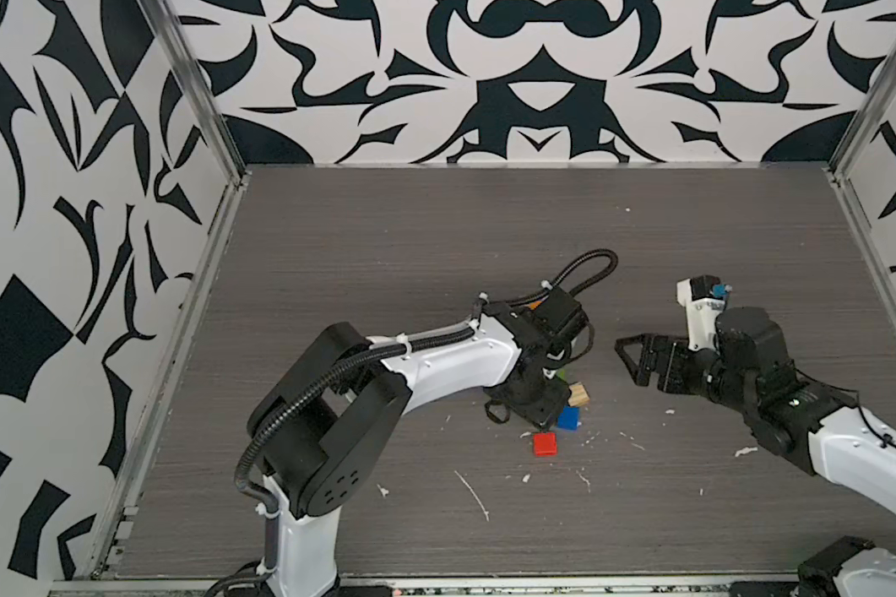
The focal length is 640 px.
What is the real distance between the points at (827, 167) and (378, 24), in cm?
89.9
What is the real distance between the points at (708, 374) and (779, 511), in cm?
25.9
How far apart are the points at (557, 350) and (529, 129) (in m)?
0.57
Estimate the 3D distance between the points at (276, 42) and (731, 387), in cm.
88.4
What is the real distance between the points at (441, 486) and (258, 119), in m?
0.74
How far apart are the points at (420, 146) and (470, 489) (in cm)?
65.9
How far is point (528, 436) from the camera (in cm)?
89.9
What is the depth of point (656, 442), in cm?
89.8
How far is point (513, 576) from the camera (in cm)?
79.9
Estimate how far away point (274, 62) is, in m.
1.10
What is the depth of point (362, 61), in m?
1.10
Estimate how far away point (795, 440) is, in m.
0.62
